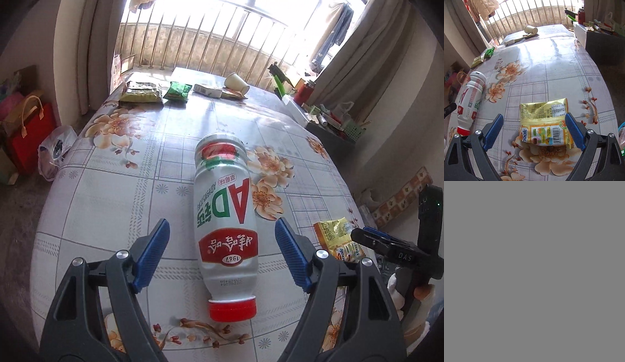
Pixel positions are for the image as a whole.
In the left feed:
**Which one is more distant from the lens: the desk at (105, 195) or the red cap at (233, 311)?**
The desk, I'd say.

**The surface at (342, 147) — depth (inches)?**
Roughly 38.9 in.

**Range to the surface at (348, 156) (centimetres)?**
Roughly 114.2 cm.

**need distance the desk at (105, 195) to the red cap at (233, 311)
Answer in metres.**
I get 0.176 m.

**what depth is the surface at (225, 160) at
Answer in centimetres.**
17.2 cm.

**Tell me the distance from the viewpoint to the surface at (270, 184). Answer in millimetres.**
The camera is 271 mm from the surface at (270, 184).

